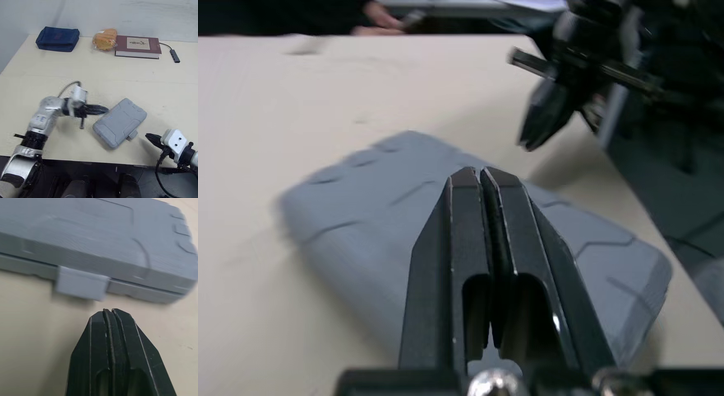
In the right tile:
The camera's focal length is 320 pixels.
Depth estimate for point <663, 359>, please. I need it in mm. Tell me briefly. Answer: The range from the camera to point <663, 359> is 158 mm.
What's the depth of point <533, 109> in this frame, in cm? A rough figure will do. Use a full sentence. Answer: From the viewpoint of this photo, point <533, 109> is 25 cm away.
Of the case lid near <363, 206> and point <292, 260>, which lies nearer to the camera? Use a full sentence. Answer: Measured from the camera, the closer of the case lid near <363, 206> and point <292, 260> is the case lid near <363, 206>.
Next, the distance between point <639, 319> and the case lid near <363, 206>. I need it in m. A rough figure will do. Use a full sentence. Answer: As the crow flies, point <639, 319> to the case lid near <363, 206> is 0.14 m.
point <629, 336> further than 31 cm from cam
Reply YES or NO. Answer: NO
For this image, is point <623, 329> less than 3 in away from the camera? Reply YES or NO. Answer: NO
